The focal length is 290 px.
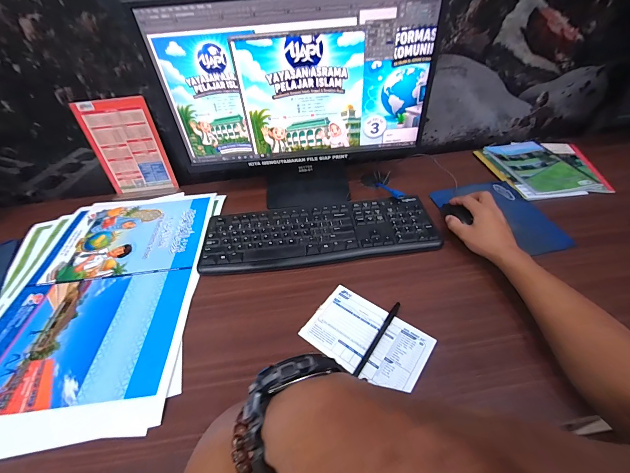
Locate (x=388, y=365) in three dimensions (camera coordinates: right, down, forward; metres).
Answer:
(0.098, 0.171, 0.382)

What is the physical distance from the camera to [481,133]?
30.71 inches

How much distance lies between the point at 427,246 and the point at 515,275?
137 millimetres

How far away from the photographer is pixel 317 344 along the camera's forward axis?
41.0cm

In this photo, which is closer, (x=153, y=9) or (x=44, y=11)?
(x=153, y=9)

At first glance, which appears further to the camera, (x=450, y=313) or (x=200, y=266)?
(x=200, y=266)

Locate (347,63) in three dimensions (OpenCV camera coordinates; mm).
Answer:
(57, -305, 507)

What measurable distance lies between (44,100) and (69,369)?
0.55 m

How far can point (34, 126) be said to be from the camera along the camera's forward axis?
2.049 ft

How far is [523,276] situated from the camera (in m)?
0.41

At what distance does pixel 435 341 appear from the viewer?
1.310 ft

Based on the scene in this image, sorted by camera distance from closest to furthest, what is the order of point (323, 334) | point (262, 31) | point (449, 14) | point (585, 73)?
point (323, 334) → point (262, 31) → point (449, 14) → point (585, 73)

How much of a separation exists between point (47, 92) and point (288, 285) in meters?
0.63

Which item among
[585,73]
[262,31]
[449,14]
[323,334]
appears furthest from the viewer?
[585,73]

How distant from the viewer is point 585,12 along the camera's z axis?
0.61 meters

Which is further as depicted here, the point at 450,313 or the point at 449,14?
the point at 449,14

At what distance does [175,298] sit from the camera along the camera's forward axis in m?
0.48

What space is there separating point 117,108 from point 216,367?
574mm

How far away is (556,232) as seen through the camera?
1.761ft

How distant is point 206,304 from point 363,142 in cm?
44.0

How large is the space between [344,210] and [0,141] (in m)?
0.78

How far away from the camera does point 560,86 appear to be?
71.4cm

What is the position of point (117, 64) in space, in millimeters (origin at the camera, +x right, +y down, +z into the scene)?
(-386, -335, 562)
